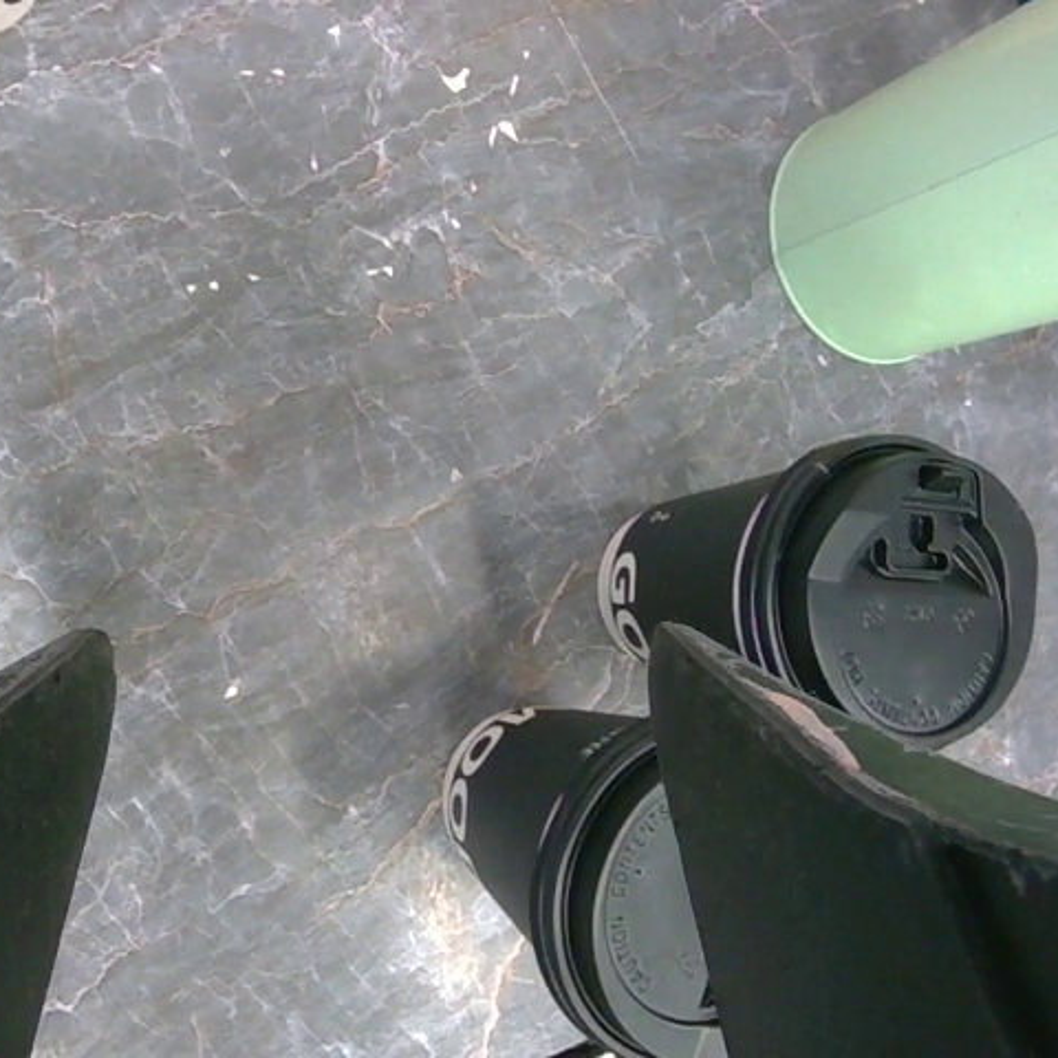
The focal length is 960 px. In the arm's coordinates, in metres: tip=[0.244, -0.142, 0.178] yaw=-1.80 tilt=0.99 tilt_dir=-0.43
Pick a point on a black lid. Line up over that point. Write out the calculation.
Black lid: at (909, 556)
Where the gripper would land: (228, 625)
Offset right in the picture ~ 0.164 m
Offset up in the picture ~ 0.019 m
Picture right, in the arm's axes = (cos(yaw), sin(yaw)) = (cos(-1.80), sin(-1.80)) = (-0.227, -0.974)
Picture up, in the arm's axes = (-sin(yaw), cos(yaw)) = (0.974, -0.227)
Move = offset right * picture right + offset up * picture up = 0.164 * (-0.227, -0.974) + 0.019 * (0.974, -0.227) = (-0.019, -0.164) m
Target = tip + move = (0.244, -0.142) + (-0.019, -0.164) = (0.225, -0.306) m
Distance to move = sqrt((-0.019)**2 + (-0.164)**2) = 0.165 m
Lined up before the move (within 0.02 m)? 0.165 >= 0.02, so no
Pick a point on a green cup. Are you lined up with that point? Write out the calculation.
Green cup: at (1026, 192)
Where the gripper would land: (228, 625)
Offset right in the picture ~ 0.222 m
Offset up in the picture ~ 0.128 m
Picture right, in the arm's axes = (cos(yaw), sin(yaw)) = (cos(-1.80), sin(-1.80)) = (-0.227, -0.974)
Picture up, in the arm's axes = (-sin(yaw), cos(yaw)) = (0.974, -0.227)
Move = offset right * picture right + offset up * picture up = 0.222 * (-0.227, -0.974) + 0.128 * (0.974, -0.227) = (0.074, -0.245) m
Target = tip + move = (0.244, -0.142) + (0.074, -0.245) = (0.318, -0.387) m
Distance to move = sqrt(0.074**2 + (-0.245)**2) = 0.256 m
Lined up (within 0.02 m)? 0.256 >= 0.02, so no
